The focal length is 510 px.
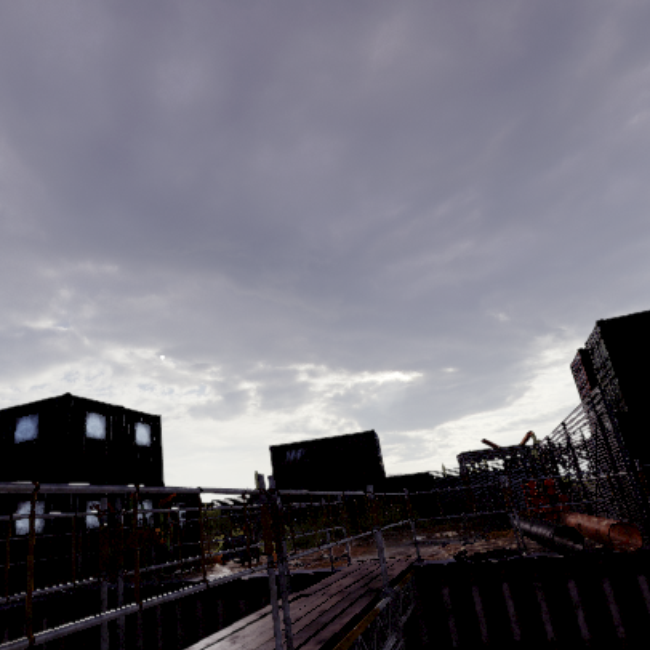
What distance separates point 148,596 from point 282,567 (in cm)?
900

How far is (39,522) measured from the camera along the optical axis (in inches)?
475

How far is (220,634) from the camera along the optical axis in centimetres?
508

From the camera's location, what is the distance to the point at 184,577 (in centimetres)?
1201

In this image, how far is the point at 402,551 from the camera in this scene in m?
12.5

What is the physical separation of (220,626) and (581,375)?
14.3 m

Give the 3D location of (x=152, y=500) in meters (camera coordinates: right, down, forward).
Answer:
(-6.00, 6.12, 16.91)

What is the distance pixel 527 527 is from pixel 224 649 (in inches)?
349

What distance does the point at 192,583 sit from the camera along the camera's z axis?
10636 mm

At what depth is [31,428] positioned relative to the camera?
556 inches

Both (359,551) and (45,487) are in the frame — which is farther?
(359,551)

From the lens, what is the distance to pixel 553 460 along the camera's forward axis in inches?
703

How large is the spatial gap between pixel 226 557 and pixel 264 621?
357 inches

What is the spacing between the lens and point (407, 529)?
78.8 feet

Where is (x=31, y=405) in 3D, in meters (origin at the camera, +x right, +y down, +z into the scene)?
(-8.88, 2.47, 14.34)

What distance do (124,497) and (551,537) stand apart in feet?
39.7

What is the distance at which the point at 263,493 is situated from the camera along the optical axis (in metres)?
3.73

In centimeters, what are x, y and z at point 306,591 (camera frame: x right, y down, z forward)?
(-30, 393, 741)

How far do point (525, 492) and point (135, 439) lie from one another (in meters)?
13.0
